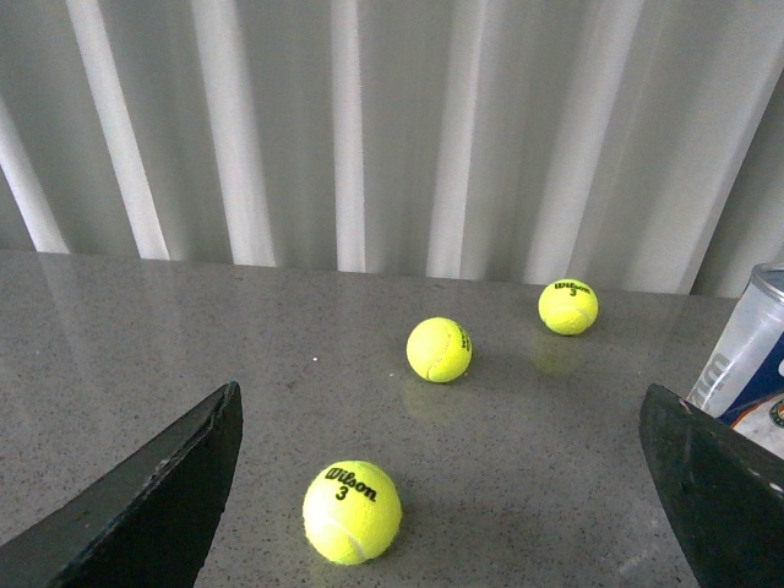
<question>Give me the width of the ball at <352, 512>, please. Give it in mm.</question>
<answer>68 millimeters</answer>
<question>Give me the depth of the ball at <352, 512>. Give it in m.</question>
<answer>0.31 meters</answer>
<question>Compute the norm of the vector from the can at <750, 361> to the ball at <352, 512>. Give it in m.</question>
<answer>0.28 meters</answer>
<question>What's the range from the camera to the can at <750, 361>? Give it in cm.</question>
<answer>32 centimeters</answer>
